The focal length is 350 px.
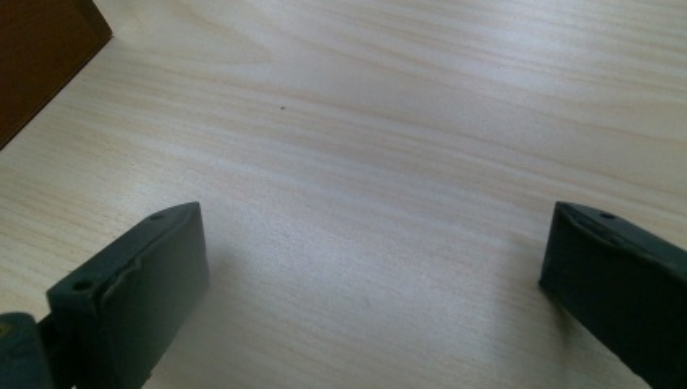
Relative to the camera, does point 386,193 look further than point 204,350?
Yes

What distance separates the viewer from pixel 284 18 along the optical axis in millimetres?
148

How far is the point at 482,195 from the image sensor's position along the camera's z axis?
0.364 feet

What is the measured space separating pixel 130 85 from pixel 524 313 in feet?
0.501

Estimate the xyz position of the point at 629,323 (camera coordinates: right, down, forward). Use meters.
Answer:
(0.053, 0.024, 0.065)

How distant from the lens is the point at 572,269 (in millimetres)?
77

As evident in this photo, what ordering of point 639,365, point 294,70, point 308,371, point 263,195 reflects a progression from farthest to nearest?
point 294,70
point 263,195
point 308,371
point 639,365

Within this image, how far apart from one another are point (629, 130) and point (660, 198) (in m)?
0.027

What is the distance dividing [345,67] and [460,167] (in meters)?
0.058

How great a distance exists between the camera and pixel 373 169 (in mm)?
115

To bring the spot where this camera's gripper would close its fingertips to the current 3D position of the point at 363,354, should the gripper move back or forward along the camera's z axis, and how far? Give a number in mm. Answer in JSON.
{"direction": "back", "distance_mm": 22}

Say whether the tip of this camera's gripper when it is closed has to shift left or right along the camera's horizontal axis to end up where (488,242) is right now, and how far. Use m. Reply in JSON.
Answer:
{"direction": "right", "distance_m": 0.034}

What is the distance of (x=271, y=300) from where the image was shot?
9.6 centimetres

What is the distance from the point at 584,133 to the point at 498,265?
6.1 centimetres

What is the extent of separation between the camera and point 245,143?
0.393 feet

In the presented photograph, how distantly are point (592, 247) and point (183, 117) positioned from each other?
12.5cm

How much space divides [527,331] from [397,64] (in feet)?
0.331

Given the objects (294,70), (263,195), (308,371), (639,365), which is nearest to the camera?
(639,365)

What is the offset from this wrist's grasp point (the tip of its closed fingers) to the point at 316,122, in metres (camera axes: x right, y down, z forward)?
(-0.018, -0.032, 0.011)

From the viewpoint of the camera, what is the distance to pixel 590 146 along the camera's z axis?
0.119 m

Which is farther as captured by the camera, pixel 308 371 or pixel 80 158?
pixel 80 158

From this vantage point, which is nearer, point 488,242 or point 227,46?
point 488,242

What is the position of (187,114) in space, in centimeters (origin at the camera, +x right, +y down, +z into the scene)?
(-5.5, -2.8, 12.5)

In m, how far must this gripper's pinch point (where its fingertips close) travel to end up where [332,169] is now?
0.019

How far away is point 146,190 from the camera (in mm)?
111

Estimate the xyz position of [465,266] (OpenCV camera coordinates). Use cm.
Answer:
(3.5, 2.1, 10.1)

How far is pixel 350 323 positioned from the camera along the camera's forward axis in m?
0.094
